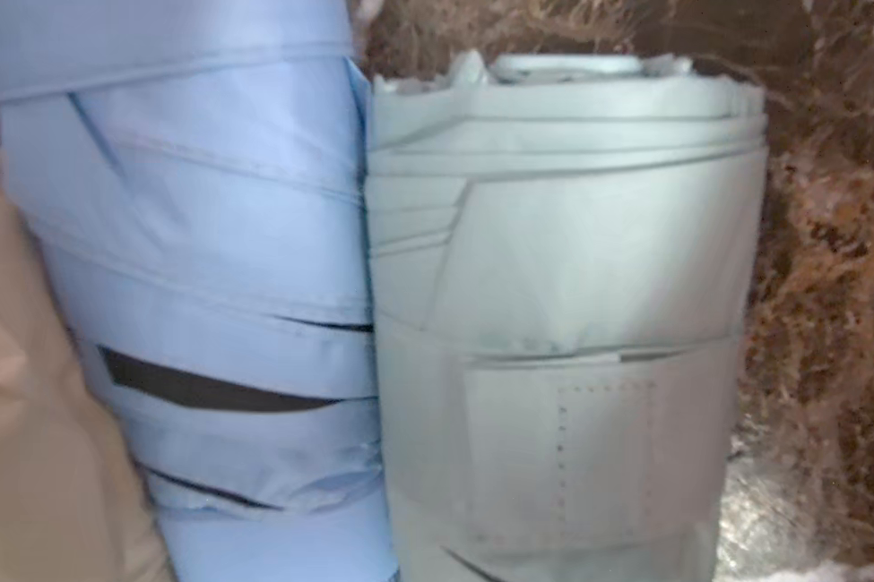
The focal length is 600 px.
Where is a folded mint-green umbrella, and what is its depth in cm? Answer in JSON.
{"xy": [559, 398], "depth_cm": 9.3}
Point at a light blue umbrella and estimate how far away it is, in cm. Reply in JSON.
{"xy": [188, 212], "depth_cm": 9.7}
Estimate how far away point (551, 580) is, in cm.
10.2
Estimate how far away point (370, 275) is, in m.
0.109
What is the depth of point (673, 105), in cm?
8.8
